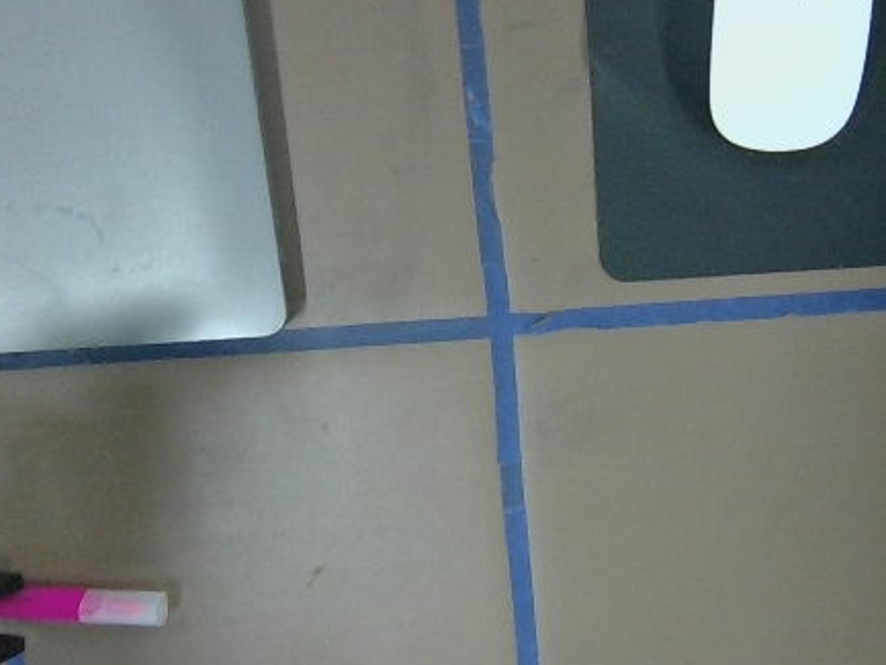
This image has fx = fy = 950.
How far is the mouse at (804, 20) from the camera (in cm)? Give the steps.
Actual size ≈ 5.8 cm
Endpoints: (712, 14), (870, 25)
Size in pixels = sqrt((870 - 712)^2 + (25 - 14)^2) = 158 px
Distance = focal length * actual size / size in pixels = 950 * 5.8 / 158 = 34.9 cm
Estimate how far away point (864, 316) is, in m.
0.40
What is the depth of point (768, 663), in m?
0.45
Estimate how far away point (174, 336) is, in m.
0.41
